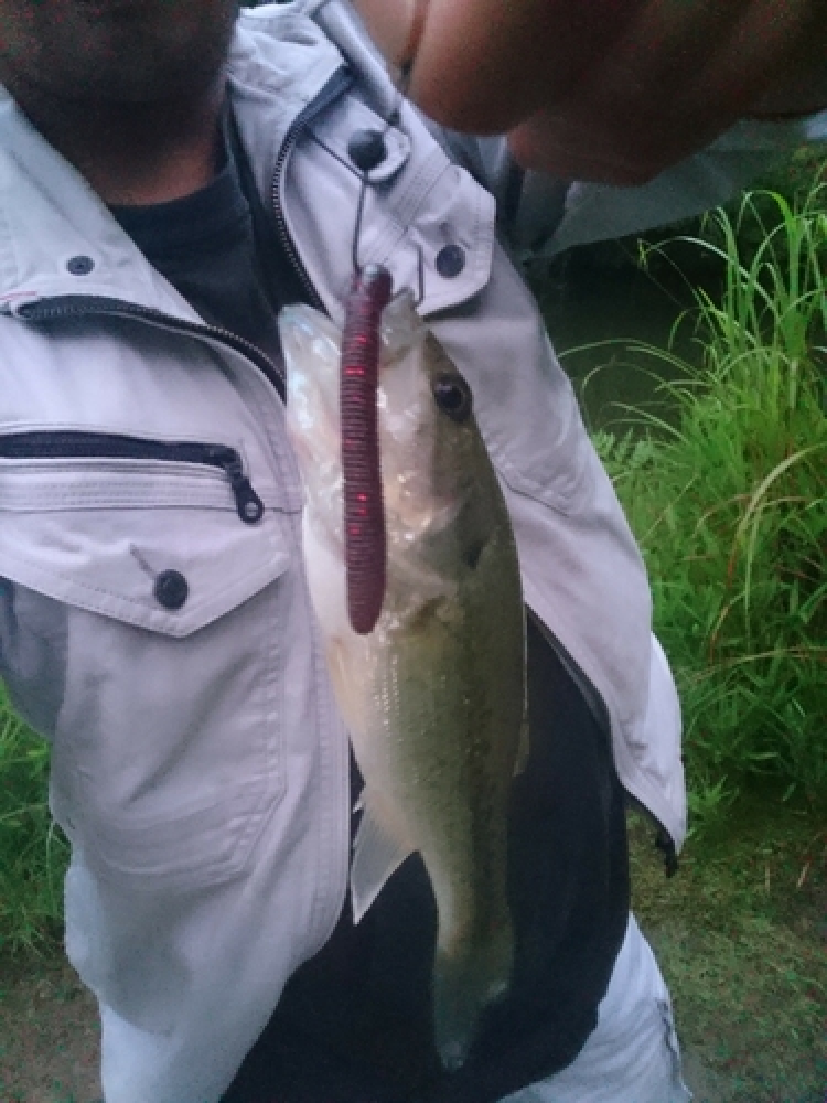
Operator: the largemouth bass how wide
Use cm. No need to be exact. Answer in JSON.
Robot: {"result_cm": 7}
Operator: What's the z-distance of the fishing lure at pixel (367, 389) from the camera (cm)? No need to be exact. Answer in JSON.
Robot: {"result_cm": 45}
Operator: Estimate the physical length of the fishing lure at pixel (367, 389) from the picture. Use cm. No need to be exact. Answer in JSON.
Robot: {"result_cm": 20}
Operator: How wide should I open the fingers to get around the fishing lure at pixel (367, 389) (cm)? No need to be exact. Answer in JSON.
Robot: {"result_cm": 1}
Operator: The largemouth bass — how long is it (cm)? No need to be exact. Answer in JSON.
Robot: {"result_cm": 27}
